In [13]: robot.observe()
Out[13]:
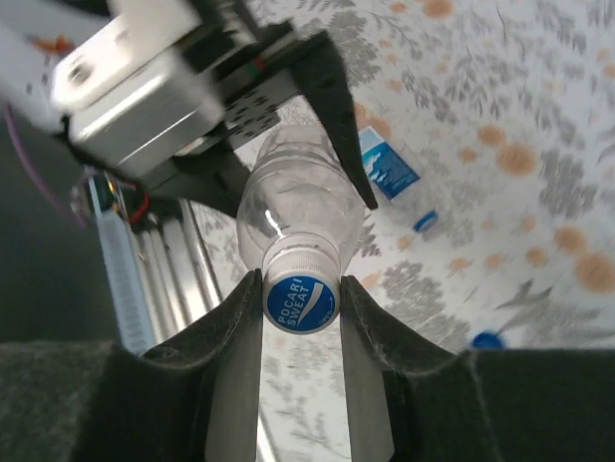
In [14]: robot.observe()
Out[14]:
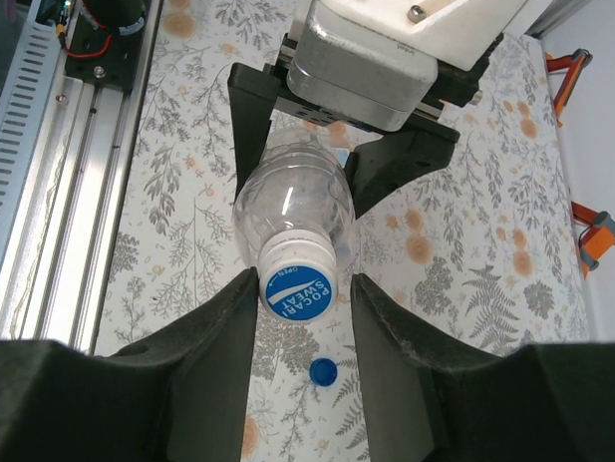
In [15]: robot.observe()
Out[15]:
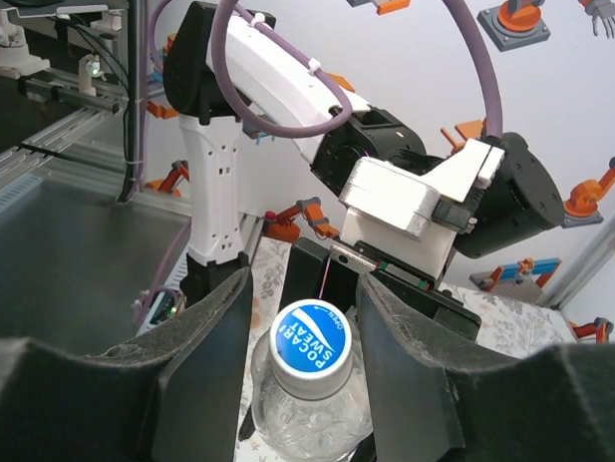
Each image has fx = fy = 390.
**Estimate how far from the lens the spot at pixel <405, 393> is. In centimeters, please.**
About 7.4 cm.

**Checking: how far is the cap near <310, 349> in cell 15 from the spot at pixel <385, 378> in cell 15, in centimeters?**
About 4.4 cm.

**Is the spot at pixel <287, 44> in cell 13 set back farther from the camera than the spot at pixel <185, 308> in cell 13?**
No.

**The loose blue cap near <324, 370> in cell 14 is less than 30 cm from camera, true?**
No.

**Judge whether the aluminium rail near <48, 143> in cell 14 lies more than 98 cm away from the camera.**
No.

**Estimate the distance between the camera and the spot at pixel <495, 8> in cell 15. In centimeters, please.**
About 62.2 cm.

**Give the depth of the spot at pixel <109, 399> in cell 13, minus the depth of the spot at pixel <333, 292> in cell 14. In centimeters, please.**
-10.7 cm.

